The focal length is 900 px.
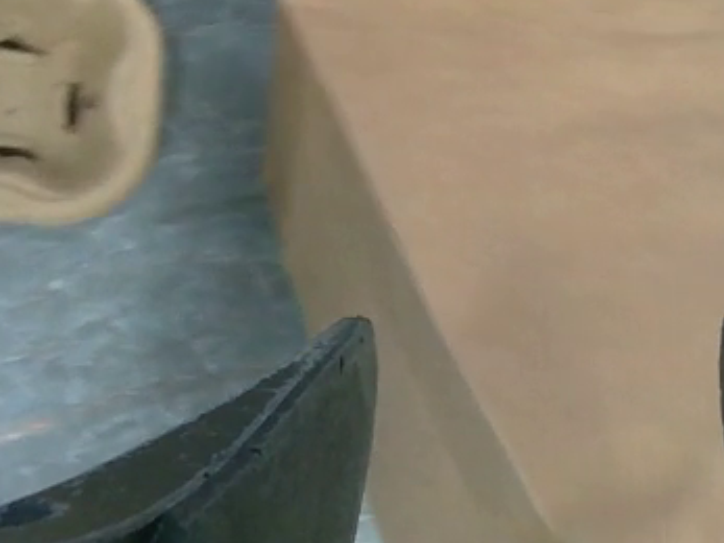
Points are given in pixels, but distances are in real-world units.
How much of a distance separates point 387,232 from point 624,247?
0.269ft

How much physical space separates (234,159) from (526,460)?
27.6cm

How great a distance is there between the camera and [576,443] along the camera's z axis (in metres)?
0.251

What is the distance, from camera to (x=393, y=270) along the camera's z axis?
0.312m

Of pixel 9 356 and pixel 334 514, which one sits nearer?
pixel 334 514

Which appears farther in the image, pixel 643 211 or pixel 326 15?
pixel 326 15

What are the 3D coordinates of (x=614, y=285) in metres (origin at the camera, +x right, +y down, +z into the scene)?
(0.084, 0.005, 0.291)

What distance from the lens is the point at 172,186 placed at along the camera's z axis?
46.9 centimetres

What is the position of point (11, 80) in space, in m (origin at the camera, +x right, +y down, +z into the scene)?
(-0.143, -0.081, 0.413)

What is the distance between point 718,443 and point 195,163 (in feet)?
0.999

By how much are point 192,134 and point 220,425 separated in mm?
382

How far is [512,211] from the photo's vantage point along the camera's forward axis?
31.3 cm

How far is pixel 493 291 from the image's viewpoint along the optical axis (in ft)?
0.947

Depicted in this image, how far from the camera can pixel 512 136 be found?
1.120ft

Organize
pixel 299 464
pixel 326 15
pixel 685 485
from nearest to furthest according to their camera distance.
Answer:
pixel 299 464 → pixel 685 485 → pixel 326 15

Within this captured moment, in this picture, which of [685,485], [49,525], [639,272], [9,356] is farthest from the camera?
[9,356]

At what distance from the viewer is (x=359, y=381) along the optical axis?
0.466 feet

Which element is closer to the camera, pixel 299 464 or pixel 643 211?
pixel 299 464

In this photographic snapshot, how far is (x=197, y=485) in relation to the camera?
0.087 m

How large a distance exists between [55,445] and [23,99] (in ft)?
0.526

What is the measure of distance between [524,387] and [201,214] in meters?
0.251

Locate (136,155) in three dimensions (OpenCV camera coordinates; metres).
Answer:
(-0.087, -0.047, 0.385)

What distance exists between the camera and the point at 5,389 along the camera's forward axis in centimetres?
45.5
